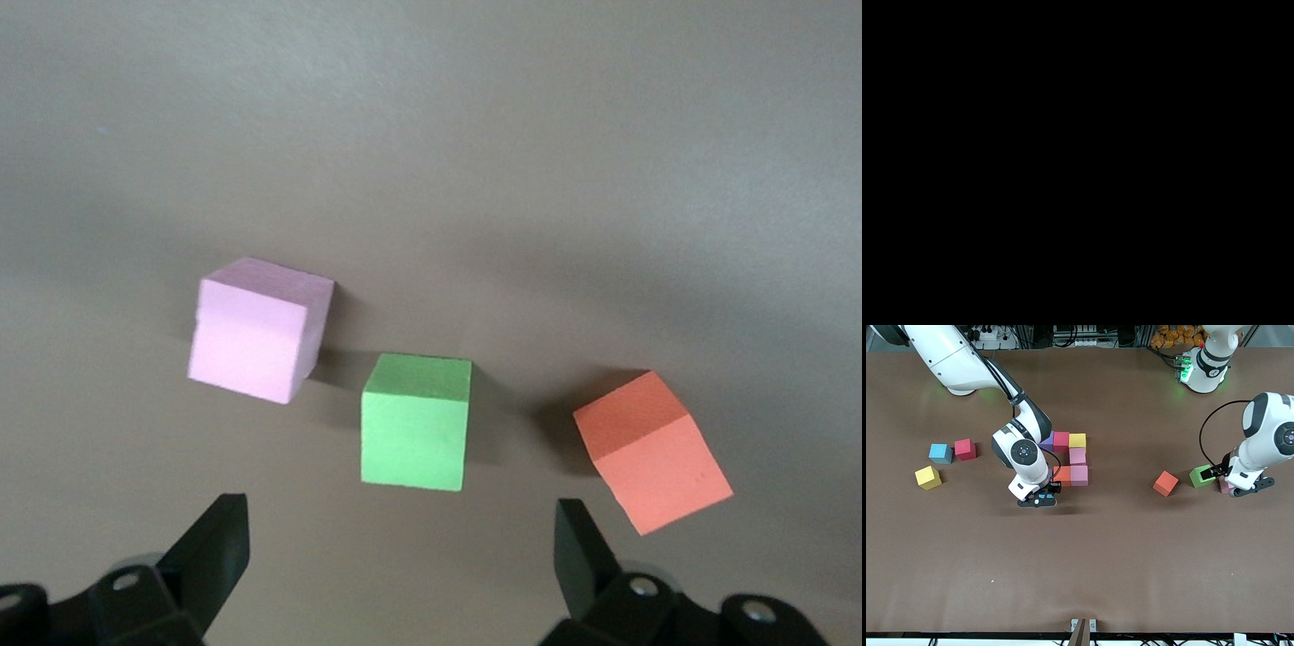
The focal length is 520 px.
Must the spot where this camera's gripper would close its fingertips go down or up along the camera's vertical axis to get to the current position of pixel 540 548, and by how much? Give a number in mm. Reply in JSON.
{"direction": "down", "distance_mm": 104}

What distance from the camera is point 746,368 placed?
0.34 meters

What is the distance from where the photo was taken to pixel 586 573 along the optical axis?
0.12 metres

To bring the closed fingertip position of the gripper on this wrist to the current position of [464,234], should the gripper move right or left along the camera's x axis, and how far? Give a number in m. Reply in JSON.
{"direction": "right", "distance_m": 0.029}

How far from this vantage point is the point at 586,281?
1.071 feet

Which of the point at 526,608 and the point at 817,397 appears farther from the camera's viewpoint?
the point at 526,608

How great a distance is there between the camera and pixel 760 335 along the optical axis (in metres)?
0.33

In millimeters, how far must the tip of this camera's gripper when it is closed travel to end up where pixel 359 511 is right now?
245

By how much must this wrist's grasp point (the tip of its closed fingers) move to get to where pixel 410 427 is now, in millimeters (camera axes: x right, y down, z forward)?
(-4, -6, 136)

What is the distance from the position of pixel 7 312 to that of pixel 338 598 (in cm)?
32.3

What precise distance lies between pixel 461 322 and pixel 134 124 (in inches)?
9.19

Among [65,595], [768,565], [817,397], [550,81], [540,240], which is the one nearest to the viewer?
[550,81]

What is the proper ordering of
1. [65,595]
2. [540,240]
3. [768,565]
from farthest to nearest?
1. [65,595]
2. [768,565]
3. [540,240]

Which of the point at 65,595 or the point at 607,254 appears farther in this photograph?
the point at 65,595

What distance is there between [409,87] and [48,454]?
1.236ft

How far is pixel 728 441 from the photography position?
0.36m

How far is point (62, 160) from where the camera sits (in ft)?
1.05

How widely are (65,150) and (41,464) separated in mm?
240

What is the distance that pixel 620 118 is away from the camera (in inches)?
11.61

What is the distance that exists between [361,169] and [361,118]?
28mm

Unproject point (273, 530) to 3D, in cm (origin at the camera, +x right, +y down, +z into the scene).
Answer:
(-12.6, 15.7, 40.4)

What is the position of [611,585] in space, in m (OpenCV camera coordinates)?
(0.037, 0.054, 0.108)

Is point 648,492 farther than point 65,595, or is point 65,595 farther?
point 65,595

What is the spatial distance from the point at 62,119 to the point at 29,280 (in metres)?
0.11

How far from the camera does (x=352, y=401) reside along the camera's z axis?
0.36 meters

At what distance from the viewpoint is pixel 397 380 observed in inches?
12.37

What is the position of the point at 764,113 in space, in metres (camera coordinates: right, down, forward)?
(0.184, -0.120, 0.289)
